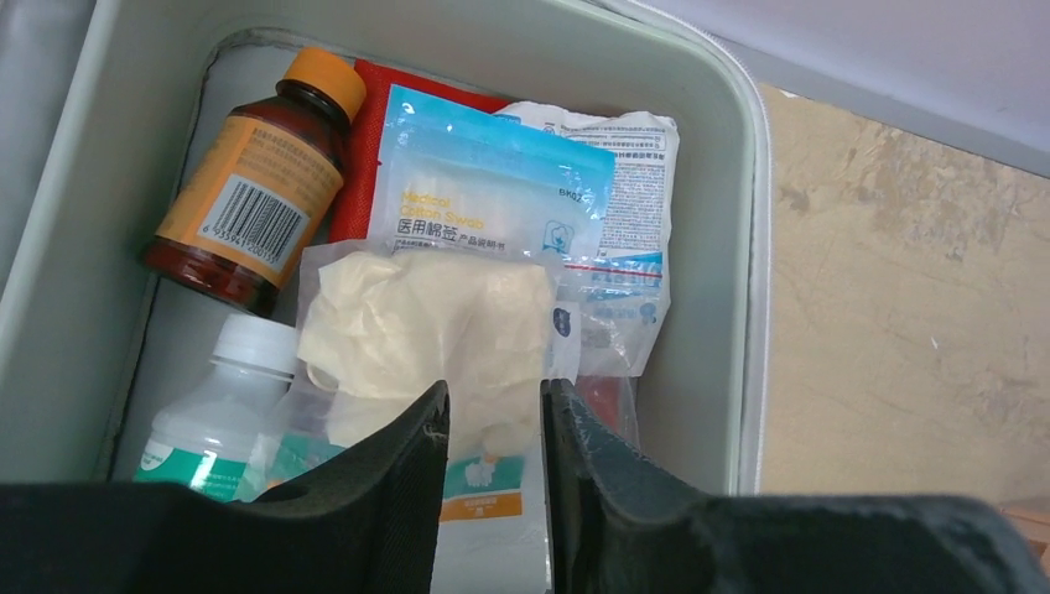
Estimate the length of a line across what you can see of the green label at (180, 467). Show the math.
Actual size ≈ 3.0 cm
Edges: (141, 458), (238, 482)
Size in the image = √((238 - 141)² + (482 - 458)²) = 100 px
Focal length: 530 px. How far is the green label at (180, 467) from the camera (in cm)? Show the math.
Distance from the camera = focal length × actual size / size in the image = 530 × 3.0 / 100 = 15.9 cm
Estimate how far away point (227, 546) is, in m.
0.041
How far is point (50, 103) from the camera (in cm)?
13.6
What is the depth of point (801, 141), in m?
0.328
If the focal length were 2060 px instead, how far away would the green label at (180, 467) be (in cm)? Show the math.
Distance from the camera = focal length × actual size / size in the image = 2060 × 3.0 / 100 = 61.8 cm
